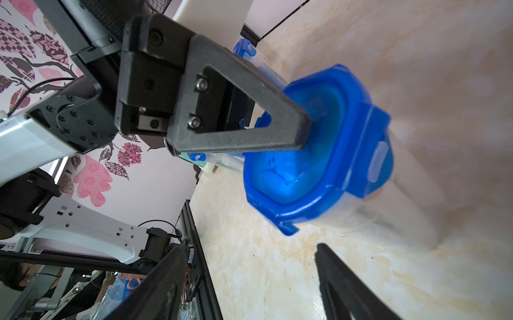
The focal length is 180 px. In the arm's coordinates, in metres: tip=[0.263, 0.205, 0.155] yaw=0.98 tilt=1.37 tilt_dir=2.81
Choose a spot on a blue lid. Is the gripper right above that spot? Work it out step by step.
Blue lid: pixel (294, 182)
Where the gripper would land: (384, 293)
Error right in the picture ≈ 0.037 m (as if seen from straight overhead; perspective puts the point's pixel left of the landing spot)
Error up in the picture ≈ 0.024 m
Picture right, in the arm's axes = (cos(yaw), sin(yaw)) = (cos(0.98), sin(0.98)) = (0.557, 0.830)
Picture up, in the arm's axes = (-sin(yaw), cos(yaw)) = (-0.830, 0.557)
Move = error right × picture right + error up × picture up = 0.037 × (0.557, 0.830) + 0.024 × (-0.830, 0.557) = (0.001, 0.044) m
New position = tip + move = (0.263, 0.205) + (0.001, 0.044) = (0.264, 0.249) m
Distance to move = √(0.001² + 0.044²) = 0.044 m
Lined up (within 0.02 m)? 0.044 ≥ 0.02, so no
